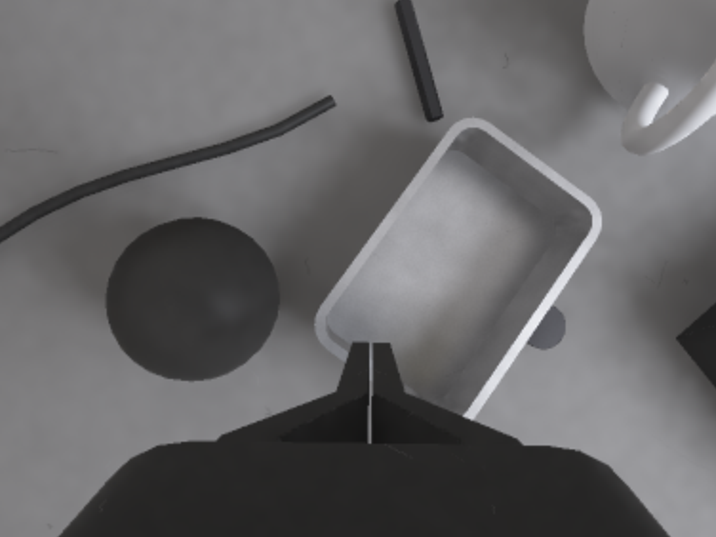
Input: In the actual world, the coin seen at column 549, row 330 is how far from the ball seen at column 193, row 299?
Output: 143mm.
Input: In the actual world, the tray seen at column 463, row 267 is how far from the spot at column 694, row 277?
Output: 104mm.
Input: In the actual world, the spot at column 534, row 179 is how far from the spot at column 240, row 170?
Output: 118mm.
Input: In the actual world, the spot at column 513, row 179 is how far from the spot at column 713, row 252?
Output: 99mm.
